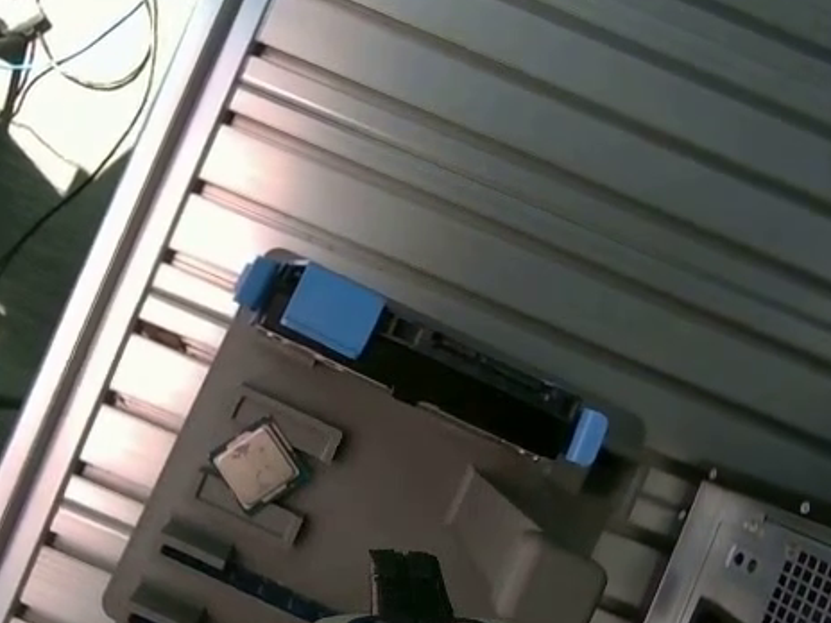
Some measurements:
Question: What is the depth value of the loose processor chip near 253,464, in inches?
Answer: 13.7 inches.

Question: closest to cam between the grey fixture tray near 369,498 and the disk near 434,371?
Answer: That's the disk.

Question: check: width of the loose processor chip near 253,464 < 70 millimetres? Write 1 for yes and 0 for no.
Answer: 1

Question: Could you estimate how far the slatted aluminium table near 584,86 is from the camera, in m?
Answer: It's about 0.378 metres away.

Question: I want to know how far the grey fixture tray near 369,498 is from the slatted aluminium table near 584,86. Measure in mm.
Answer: roughly 246 millimetres

